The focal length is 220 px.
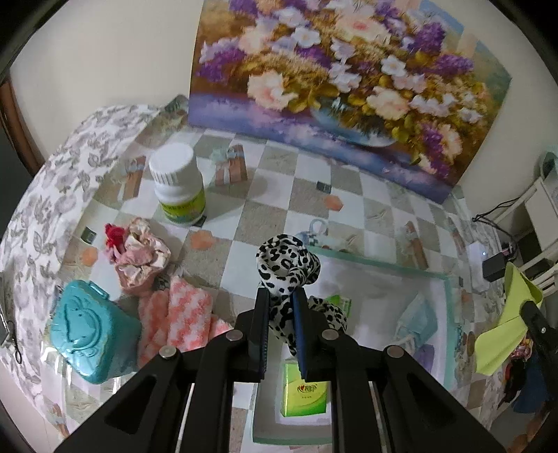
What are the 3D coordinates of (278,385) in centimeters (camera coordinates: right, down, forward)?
(0.0, 16.3, 19.8)

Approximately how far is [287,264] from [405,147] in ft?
1.197

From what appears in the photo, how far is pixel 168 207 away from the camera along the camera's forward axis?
222mm

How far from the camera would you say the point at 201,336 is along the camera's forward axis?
184 mm

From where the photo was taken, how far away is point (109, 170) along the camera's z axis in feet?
0.930

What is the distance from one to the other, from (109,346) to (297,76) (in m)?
0.421

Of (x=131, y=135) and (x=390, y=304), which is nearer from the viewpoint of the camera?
(x=390, y=304)

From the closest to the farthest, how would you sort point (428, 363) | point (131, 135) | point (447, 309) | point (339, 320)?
point (339, 320) < point (428, 363) < point (447, 309) < point (131, 135)

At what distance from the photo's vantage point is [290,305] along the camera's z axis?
112 millimetres

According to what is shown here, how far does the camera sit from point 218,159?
12.95 inches

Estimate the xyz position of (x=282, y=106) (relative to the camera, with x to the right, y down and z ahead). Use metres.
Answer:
(0.008, -0.231, 0.319)

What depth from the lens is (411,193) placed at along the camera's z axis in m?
0.391

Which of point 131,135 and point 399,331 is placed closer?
point 399,331

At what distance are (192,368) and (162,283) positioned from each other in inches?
7.63

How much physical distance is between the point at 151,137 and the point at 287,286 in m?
0.387

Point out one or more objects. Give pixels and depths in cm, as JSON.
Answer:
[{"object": "white tray", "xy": [448, 296], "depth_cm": 26.4}, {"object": "leopard-print scrunchie", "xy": [288, 260], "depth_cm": 13.1}]

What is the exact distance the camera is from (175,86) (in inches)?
14.14

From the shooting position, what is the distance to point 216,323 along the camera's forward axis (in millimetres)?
205
